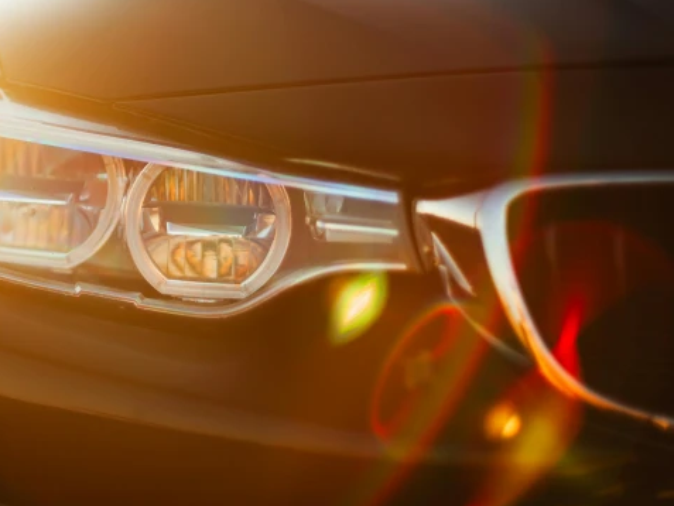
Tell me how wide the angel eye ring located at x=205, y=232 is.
0.14 metres

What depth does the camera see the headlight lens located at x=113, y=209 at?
1.56 metres

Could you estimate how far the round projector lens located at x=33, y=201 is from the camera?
1.58 metres

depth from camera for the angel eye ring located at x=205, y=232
1.54 metres

